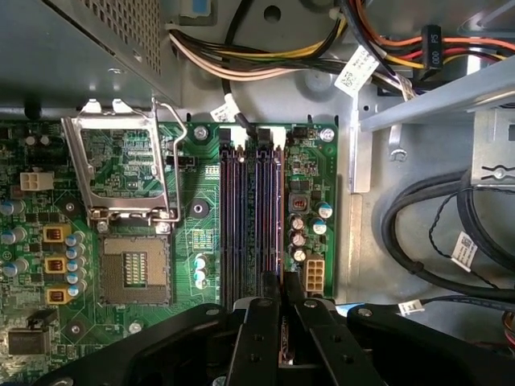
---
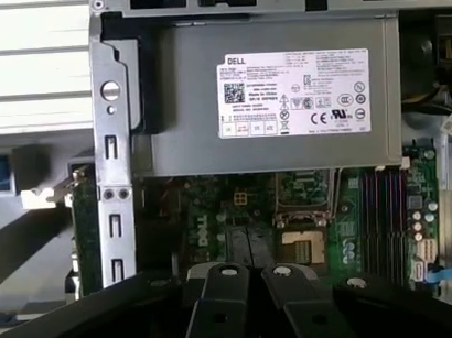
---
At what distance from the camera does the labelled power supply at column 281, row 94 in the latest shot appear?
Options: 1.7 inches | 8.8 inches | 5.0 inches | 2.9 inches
8.8 inches
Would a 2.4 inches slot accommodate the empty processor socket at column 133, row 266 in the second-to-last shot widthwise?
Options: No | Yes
Yes
